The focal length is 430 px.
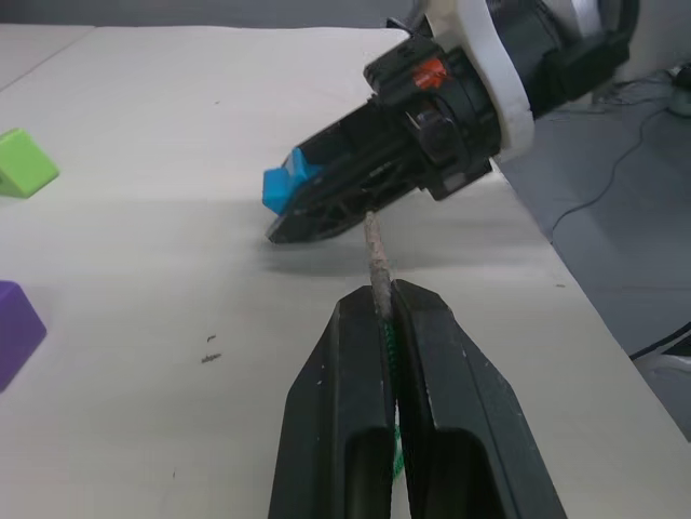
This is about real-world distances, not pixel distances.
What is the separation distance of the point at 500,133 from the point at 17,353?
7.86 inches

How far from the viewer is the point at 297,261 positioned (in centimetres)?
20.7

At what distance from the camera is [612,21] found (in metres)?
0.151

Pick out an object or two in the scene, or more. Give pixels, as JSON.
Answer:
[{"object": "lace", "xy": [379, 260]}]

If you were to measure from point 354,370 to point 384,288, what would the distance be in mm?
30

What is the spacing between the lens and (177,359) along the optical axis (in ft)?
0.537

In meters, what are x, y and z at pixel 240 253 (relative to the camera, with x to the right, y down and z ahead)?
(-0.052, -0.002, 0.211)

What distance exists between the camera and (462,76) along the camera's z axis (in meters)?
0.152

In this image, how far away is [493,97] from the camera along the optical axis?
0.494ft

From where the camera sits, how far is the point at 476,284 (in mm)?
198

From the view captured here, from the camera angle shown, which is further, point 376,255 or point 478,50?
point 478,50

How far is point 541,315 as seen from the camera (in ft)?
0.611

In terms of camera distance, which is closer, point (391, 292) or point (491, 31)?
point (391, 292)

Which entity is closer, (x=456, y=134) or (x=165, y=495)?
(x=165, y=495)

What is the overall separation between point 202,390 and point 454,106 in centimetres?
13.7

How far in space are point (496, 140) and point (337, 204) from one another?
0.067 meters

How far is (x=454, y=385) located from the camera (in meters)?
0.064

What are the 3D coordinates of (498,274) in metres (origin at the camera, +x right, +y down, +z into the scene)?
(0.073, 0.008, 0.205)
